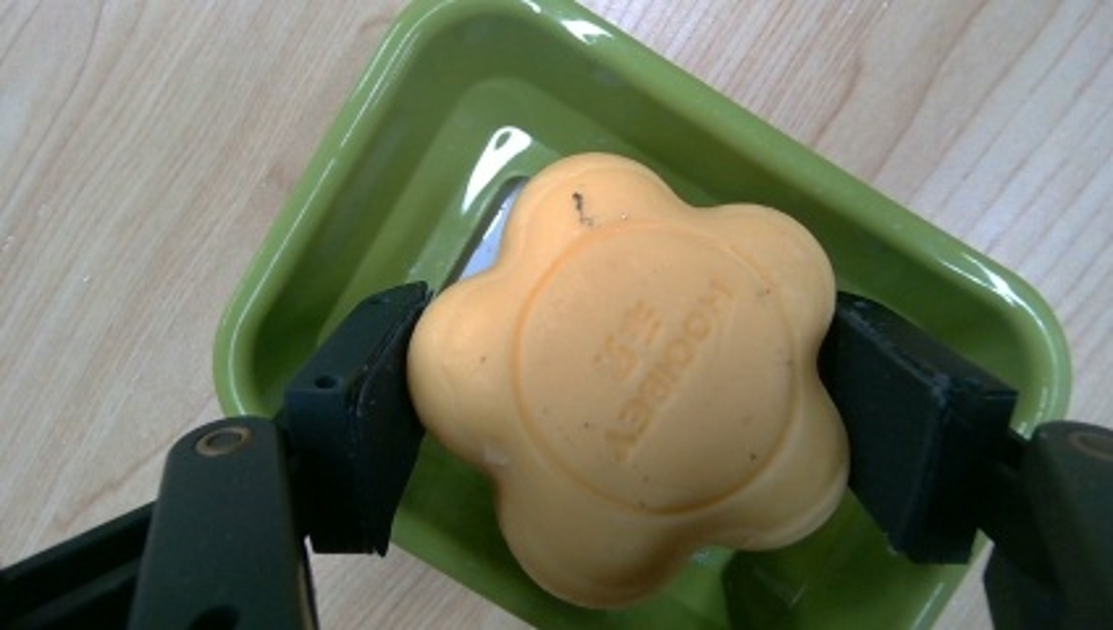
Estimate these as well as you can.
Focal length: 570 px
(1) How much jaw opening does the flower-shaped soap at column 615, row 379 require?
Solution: About 2.2 inches, judging by the image.
